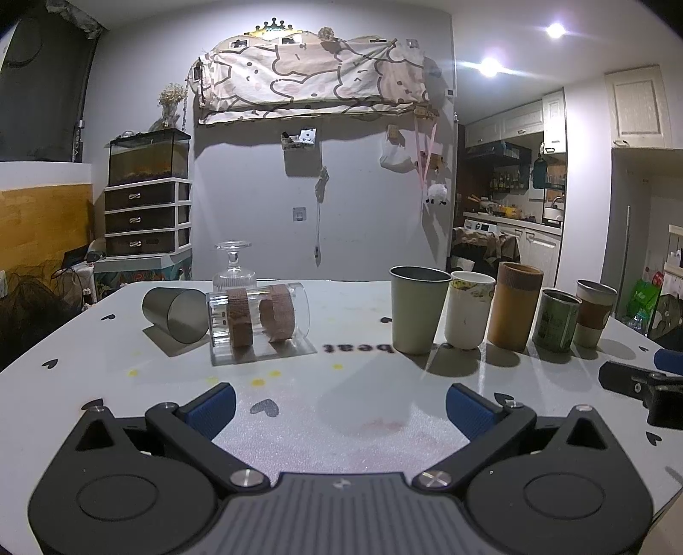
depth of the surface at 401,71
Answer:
Depth: 104.5 centimeters.
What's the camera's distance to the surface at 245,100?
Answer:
I'd say 103.9 centimeters.
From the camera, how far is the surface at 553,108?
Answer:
Looks like 159.2 centimeters.
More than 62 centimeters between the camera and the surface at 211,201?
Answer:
yep
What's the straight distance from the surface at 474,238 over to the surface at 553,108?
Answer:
roughly 147.8 centimeters
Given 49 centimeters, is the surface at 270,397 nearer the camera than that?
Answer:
yep
